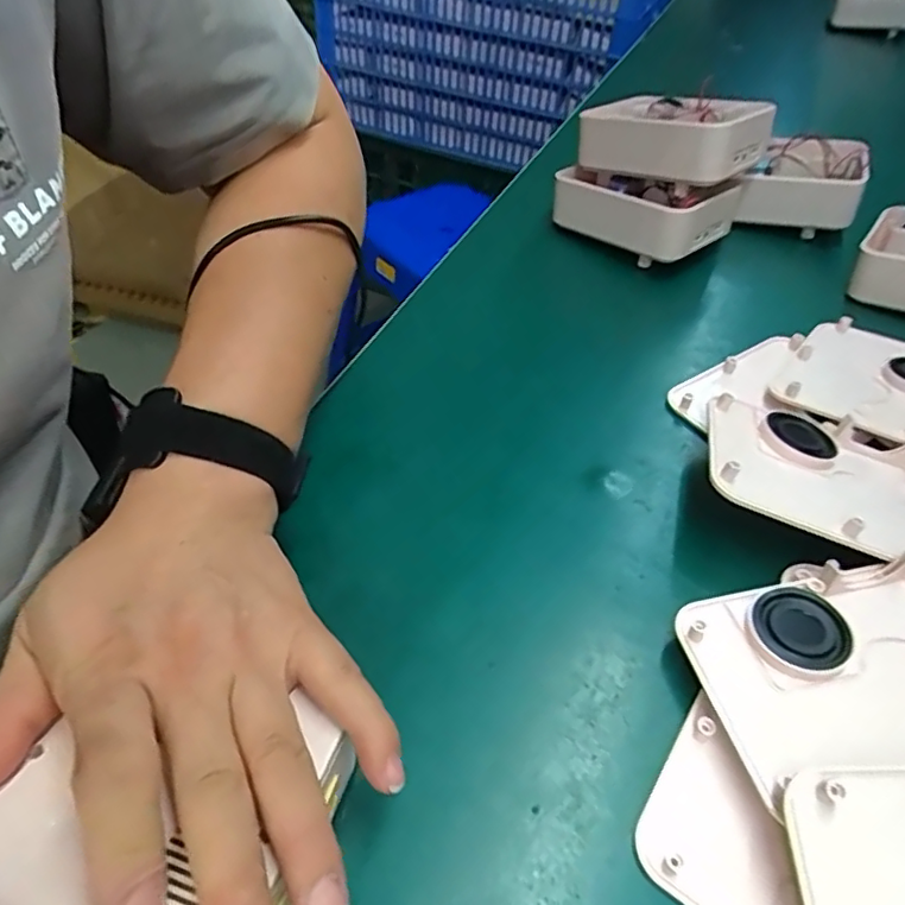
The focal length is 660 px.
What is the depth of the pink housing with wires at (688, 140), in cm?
52.1
